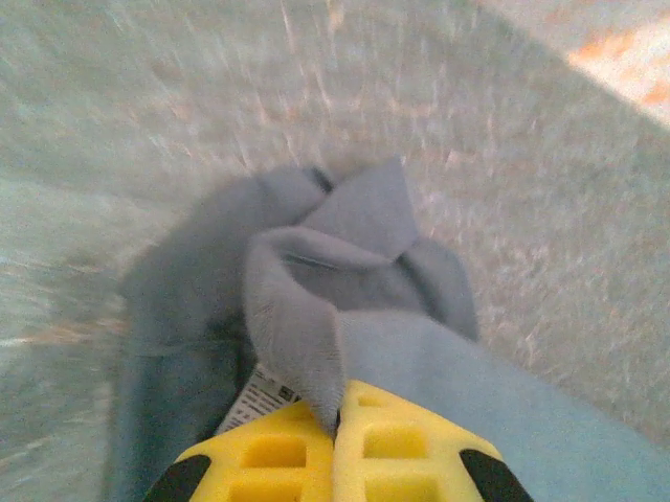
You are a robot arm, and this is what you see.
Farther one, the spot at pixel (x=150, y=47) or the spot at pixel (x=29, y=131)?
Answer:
the spot at pixel (x=150, y=47)
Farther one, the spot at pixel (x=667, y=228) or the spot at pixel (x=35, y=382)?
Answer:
the spot at pixel (x=667, y=228)
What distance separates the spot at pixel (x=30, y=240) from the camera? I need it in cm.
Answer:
19.0 cm
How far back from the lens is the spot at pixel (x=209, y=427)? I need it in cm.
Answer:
21.8 cm
